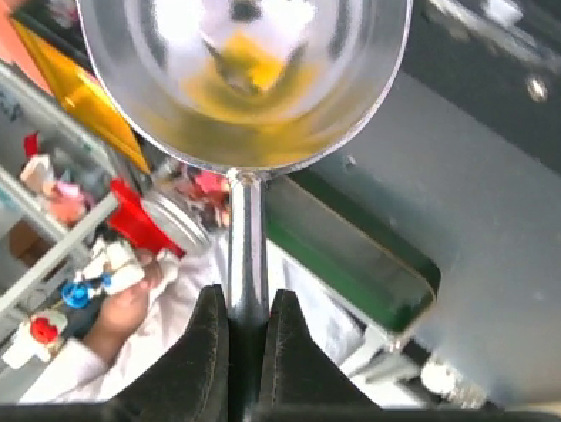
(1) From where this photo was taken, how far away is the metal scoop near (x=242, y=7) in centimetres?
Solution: 11.2 centimeters
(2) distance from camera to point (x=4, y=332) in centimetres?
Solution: 199.1 centimeters
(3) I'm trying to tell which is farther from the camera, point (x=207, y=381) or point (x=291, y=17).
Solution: point (x=291, y=17)
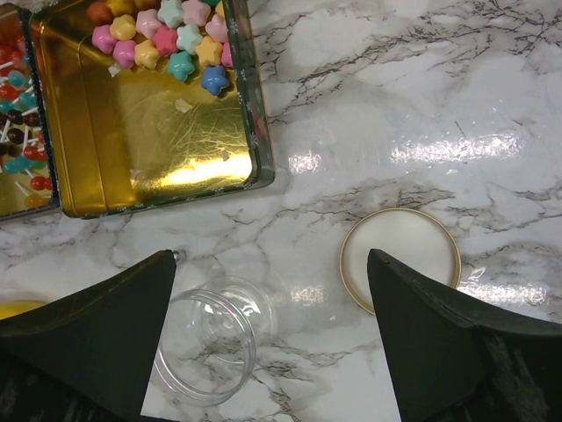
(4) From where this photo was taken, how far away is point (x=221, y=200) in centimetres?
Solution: 30.0 centimeters
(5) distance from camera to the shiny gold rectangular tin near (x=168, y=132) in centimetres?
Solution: 30.4 centimeters
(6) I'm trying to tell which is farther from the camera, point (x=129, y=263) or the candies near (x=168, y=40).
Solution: point (x=129, y=263)
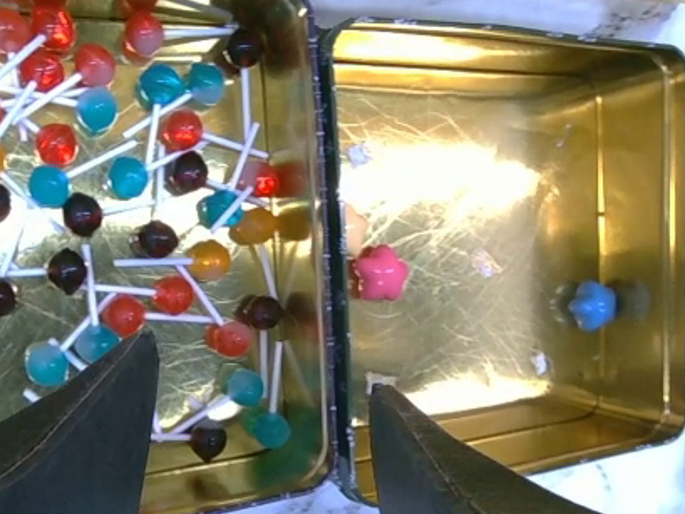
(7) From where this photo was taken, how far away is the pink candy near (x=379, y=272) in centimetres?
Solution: 27.4 centimeters
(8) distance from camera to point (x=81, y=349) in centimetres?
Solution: 22.8 centimeters
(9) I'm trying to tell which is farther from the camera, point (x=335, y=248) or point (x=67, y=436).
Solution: point (x=335, y=248)
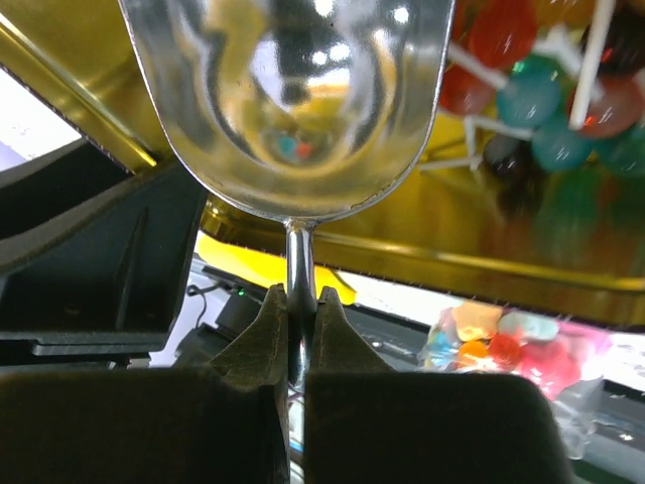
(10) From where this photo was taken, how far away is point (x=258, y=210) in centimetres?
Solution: 9.7 centimeters
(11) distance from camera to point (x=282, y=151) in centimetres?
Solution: 8.7 centimeters
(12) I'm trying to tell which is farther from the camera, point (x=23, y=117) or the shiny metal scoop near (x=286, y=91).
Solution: point (x=23, y=117)
